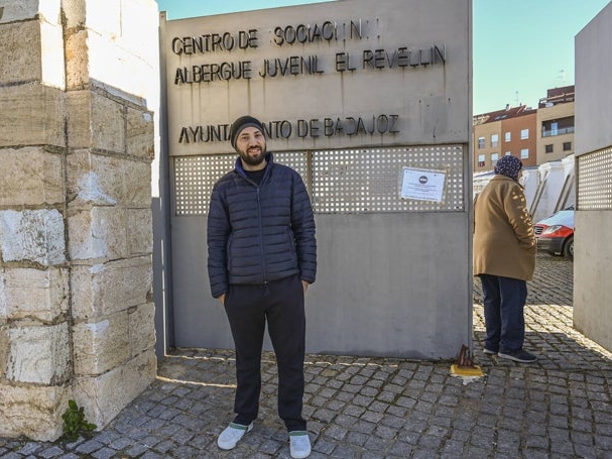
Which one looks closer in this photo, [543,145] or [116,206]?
[116,206]

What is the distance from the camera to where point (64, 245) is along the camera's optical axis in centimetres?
324

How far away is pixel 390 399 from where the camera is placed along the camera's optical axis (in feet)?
12.4

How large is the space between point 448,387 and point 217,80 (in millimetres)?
3573

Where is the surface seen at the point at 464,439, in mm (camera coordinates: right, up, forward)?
(1043, -1383, 3177)

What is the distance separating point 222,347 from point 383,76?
316 cm

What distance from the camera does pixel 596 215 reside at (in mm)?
5144

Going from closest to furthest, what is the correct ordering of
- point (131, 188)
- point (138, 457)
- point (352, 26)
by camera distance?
point (138, 457) < point (131, 188) < point (352, 26)

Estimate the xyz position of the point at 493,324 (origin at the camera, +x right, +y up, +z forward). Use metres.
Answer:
(1.88, -0.95, 4.83)

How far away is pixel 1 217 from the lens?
315cm

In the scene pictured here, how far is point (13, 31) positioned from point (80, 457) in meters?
2.76

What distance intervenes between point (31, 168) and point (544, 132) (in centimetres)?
5633

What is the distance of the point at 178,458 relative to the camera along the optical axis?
9.82ft

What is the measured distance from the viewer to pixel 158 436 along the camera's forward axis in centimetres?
325

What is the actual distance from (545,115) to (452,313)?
53595 millimetres

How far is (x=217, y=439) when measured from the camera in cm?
320

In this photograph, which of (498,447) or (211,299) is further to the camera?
(211,299)

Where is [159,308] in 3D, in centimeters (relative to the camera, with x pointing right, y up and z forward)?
(-147, -79, 480)

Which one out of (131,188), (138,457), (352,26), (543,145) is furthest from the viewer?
(543,145)

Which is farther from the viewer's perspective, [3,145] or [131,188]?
[131,188]

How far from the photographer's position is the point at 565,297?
7673mm

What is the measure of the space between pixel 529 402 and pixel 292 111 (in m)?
3.22

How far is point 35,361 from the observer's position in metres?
3.17
